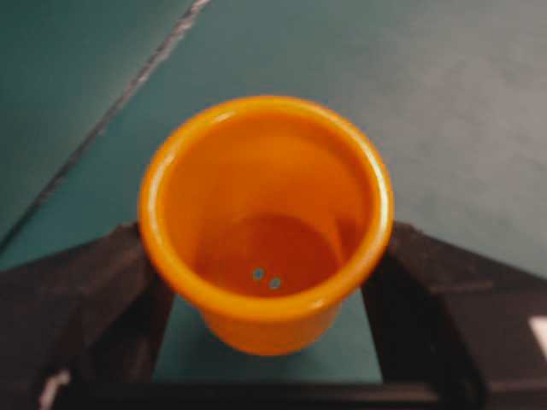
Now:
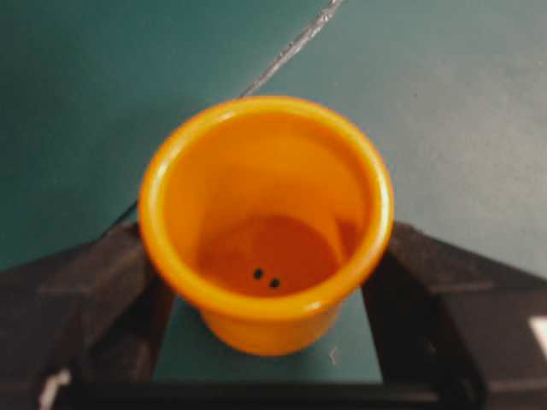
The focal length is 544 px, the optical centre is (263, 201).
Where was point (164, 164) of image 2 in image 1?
moved
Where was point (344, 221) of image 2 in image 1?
moved
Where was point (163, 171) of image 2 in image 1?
moved
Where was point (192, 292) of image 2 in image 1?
moved
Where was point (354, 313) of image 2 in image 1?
hidden
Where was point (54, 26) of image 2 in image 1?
out of view
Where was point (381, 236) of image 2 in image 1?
moved
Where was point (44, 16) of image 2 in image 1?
out of view
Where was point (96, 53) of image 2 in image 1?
out of view
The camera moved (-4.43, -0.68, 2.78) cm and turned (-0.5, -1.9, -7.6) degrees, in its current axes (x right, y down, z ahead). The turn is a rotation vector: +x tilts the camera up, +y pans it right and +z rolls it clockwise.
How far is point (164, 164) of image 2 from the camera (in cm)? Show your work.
In image 1: it moved, so can't triangulate
Estimated depth ≈ 12.5 cm
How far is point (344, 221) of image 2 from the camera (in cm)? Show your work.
In image 1: it moved, so can't triangulate
Estimated depth ≈ 14.6 cm
